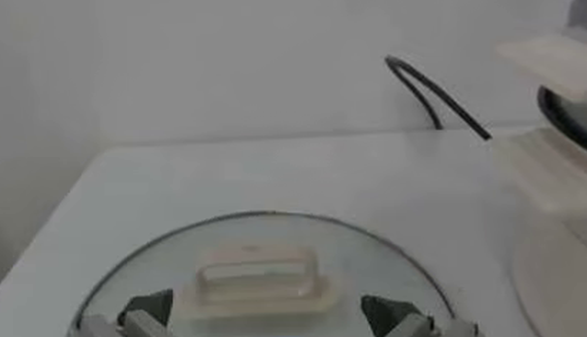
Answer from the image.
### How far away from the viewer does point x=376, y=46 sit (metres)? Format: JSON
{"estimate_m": 0.575}

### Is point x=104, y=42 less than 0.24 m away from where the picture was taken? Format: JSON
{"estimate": false}

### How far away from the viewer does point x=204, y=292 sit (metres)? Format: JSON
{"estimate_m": 0.296}

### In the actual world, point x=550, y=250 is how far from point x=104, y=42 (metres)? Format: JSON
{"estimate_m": 0.500}

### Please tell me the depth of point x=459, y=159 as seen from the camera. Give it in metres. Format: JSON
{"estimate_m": 0.550}

